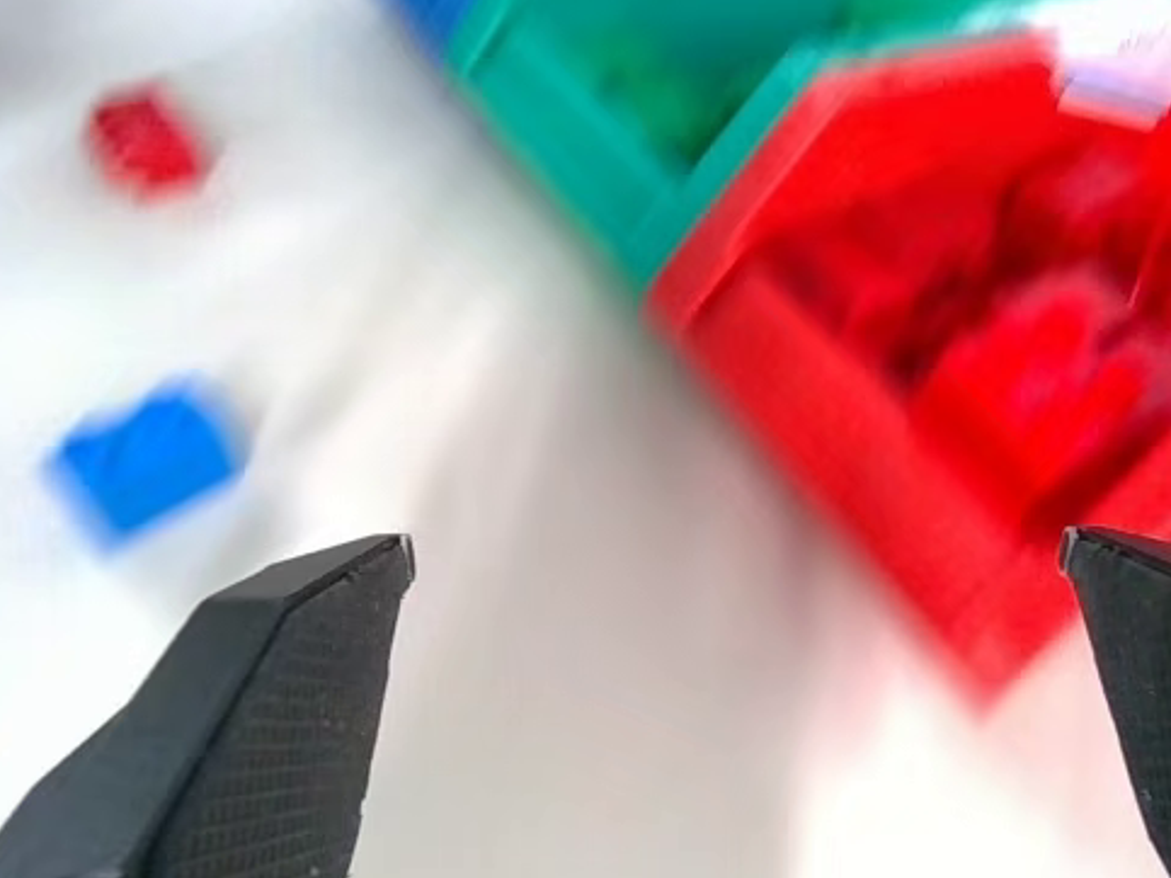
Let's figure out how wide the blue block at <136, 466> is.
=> 0.022m.
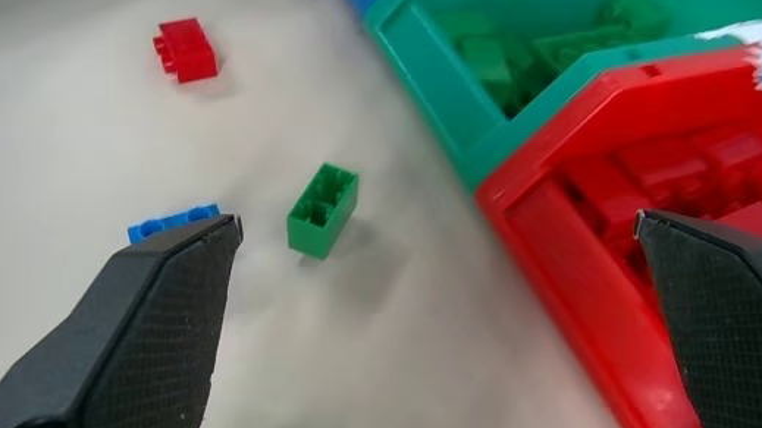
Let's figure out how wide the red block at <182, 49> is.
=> 0.026m.
